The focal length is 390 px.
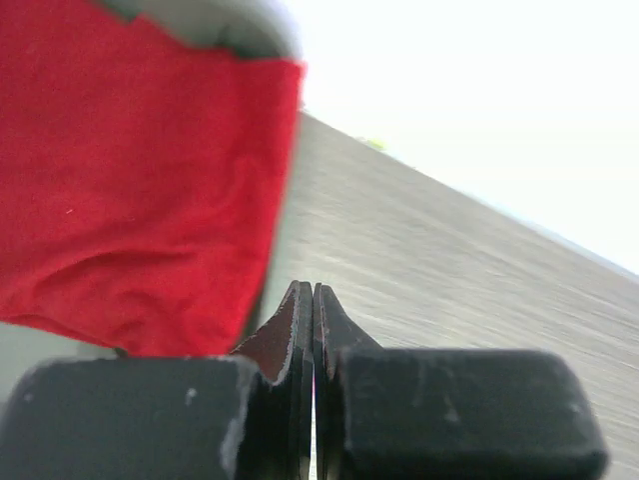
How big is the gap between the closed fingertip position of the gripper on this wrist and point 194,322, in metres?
0.14

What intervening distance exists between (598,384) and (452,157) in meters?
0.30

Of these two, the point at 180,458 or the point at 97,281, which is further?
the point at 97,281

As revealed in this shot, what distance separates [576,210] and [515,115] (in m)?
0.17

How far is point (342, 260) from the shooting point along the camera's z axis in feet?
1.17

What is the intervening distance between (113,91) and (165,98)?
0.03 m

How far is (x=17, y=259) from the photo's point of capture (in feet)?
0.82

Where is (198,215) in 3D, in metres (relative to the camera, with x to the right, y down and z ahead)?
(-0.082, -0.018, 0.263)

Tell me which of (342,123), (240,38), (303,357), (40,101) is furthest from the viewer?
(342,123)

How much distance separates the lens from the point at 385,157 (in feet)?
1.21

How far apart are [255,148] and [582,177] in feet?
0.99

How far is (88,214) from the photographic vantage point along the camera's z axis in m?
0.25

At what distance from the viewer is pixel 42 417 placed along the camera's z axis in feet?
0.10

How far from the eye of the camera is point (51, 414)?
3.1cm

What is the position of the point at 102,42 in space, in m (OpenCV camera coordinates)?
(-0.150, -0.137, 0.266)

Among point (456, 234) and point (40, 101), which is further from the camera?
point (456, 234)

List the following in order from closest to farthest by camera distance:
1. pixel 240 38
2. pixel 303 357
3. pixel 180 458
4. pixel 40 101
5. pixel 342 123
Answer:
pixel 180 458, pixel 303 357, pixel 40 101, pixel 240 38, pixel 342 123

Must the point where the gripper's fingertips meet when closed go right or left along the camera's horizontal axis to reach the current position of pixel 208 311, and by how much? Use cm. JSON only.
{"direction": "left", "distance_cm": 7.2}

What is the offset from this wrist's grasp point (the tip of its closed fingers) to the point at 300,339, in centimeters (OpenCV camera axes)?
(-0.1, 0.4, -6.1)

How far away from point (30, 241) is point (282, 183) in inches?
6.53

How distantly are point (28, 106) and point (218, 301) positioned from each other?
0.566 ft

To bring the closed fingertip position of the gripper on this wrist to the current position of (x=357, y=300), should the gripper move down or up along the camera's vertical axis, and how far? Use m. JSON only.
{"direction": "down", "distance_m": 0.035}

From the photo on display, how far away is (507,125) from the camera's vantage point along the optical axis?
324mm

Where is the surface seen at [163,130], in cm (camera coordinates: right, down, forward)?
(-10.7, -7.6, 26.6)

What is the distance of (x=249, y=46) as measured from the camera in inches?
12.18

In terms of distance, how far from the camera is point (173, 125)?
0.27 m

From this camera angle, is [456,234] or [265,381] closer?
[265,381]
